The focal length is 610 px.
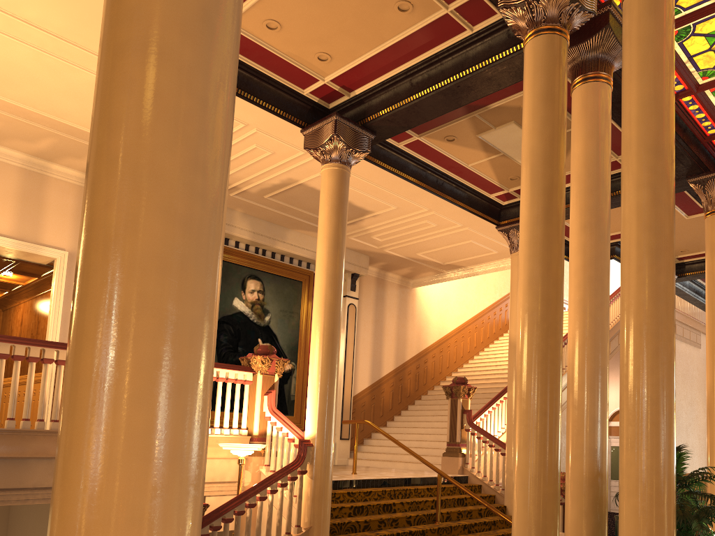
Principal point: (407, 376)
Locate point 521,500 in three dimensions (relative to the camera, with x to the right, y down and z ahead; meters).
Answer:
(0.87, 0.92, 4.47)

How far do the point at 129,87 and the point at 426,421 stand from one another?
12.9 m

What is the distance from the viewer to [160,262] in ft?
4.75

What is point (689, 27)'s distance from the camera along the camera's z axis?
19.4ft

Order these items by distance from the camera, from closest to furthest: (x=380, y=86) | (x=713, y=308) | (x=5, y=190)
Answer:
(x=380, y=86) < (x=713, y=308) < (x=5, y=190)

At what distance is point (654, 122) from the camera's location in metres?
4.12

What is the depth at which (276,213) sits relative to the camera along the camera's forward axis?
11539mm

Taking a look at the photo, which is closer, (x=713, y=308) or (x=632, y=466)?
(x=632, y=466)

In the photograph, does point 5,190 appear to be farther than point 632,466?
Yes

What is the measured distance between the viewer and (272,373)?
8.02 m

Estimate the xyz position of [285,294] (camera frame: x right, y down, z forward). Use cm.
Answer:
(-252, -171, 1268)

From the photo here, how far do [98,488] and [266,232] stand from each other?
36.7 ft

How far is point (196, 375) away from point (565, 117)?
4.26 metres

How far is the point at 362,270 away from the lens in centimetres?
1386

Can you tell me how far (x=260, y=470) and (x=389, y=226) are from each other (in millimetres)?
6094

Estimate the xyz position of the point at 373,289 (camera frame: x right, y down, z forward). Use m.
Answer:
(-0.82, -2.14, 14.95)

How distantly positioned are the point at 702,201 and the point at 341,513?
653 centimetres

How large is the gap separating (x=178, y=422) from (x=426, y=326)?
15039 millimetres

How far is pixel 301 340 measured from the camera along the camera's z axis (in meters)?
12.9

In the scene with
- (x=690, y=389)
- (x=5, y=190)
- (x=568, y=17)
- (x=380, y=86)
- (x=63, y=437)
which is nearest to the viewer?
(x=63, y=437)

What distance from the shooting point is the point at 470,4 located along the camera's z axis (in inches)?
225

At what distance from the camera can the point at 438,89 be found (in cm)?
661

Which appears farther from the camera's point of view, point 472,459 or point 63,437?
point 472,459
